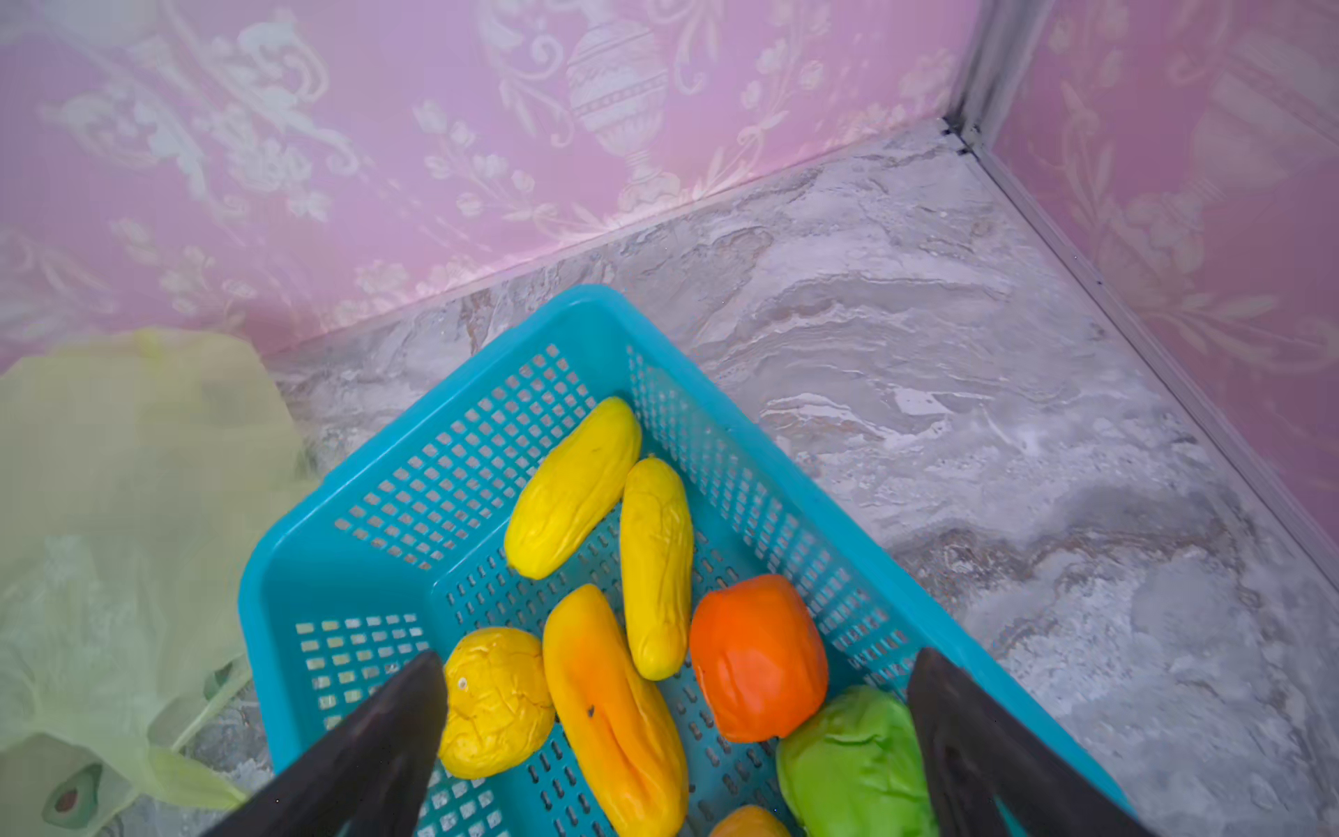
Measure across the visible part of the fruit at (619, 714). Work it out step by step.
True size ≈ 5.3 cm
Edges: (567, 738), (662, 696)
Size in pixels = sqrt((662 - 567)^2 + (738 - 696)^2) = 104 px
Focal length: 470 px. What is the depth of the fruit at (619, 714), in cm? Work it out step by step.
Depth = focal length * true size / size in pixels = 470 * 5.3 / 104 = 24.0 cm
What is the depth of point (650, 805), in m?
0.229
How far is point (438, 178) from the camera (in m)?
0.400
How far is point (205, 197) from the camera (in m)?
0.370
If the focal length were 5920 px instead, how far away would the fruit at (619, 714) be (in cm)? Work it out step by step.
Depth = focal length * true size / size in pixels = 5920 * 5.3 / 104 = 301.7 cm
